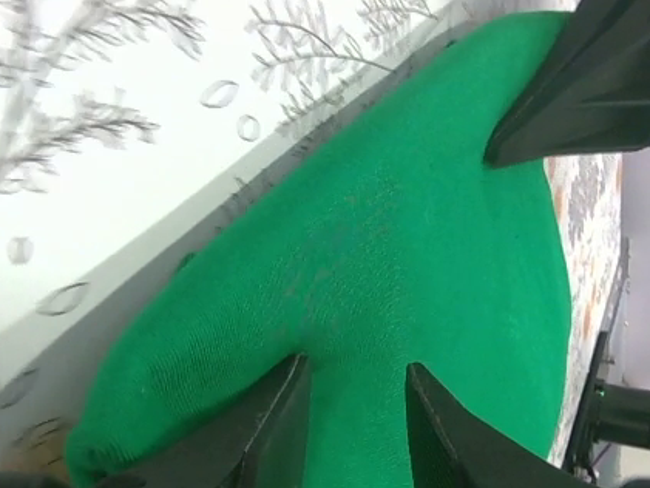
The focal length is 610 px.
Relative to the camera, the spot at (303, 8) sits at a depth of 16 cm.
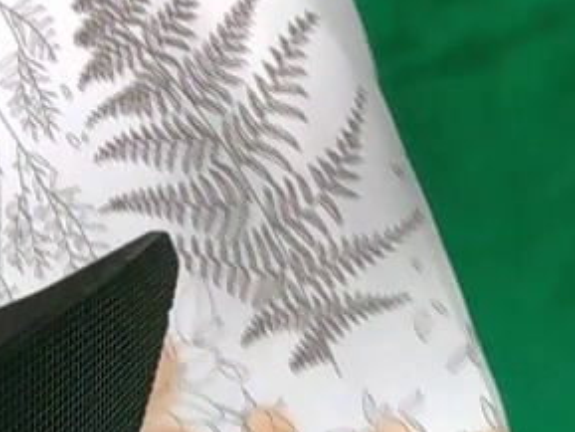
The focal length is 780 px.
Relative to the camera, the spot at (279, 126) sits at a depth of 26 cm.
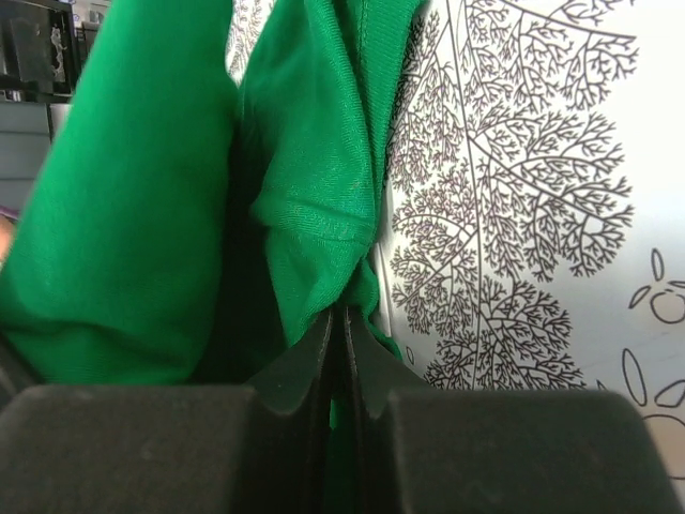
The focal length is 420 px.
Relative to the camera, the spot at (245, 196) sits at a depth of 16 cm.
